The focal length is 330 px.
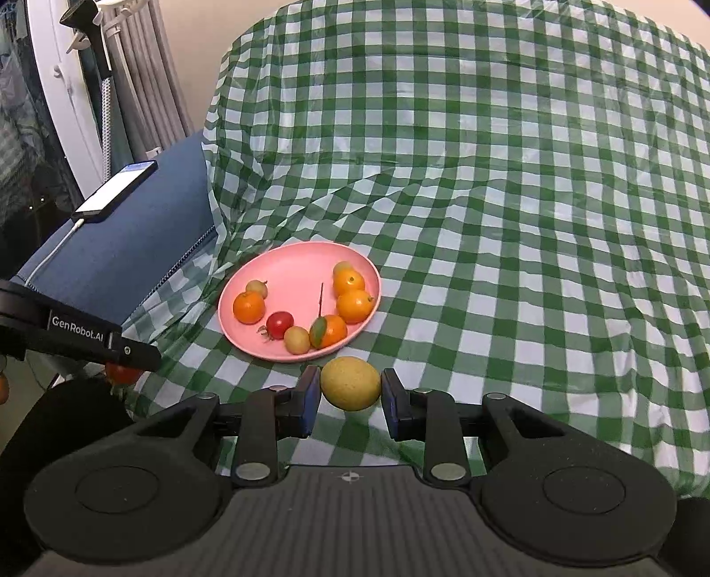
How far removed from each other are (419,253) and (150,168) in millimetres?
441

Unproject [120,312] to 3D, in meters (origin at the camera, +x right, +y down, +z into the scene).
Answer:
(-0.302, 0.020, 0.359)

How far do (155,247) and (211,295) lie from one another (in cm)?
11.5

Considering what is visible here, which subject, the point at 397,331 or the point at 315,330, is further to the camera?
the point at 397,331

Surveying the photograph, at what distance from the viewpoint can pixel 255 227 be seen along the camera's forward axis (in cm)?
54.4

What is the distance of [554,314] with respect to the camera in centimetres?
34.7

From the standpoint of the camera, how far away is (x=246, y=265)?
1.441 feet

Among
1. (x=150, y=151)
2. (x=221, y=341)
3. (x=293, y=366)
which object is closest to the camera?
(x=293, y=366)

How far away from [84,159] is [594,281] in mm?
1420

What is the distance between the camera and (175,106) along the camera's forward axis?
878mm

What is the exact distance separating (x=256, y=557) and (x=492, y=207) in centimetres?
55.4

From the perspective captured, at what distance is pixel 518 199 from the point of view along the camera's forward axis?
496 mm

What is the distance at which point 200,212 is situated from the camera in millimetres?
489

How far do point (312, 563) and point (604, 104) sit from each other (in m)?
0.757

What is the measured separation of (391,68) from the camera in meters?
0.540

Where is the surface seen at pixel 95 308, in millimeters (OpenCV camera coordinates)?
(-315, 13, 319)

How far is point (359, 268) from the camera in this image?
427mm

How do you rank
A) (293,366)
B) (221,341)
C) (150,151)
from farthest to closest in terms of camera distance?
(150,151) > (221,341) > (293,366)

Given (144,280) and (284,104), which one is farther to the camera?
(284,104)

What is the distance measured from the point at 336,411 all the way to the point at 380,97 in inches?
22.68

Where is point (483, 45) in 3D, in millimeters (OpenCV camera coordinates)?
(255, -490, 469)

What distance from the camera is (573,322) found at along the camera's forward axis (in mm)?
334

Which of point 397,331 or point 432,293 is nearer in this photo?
point 397,331
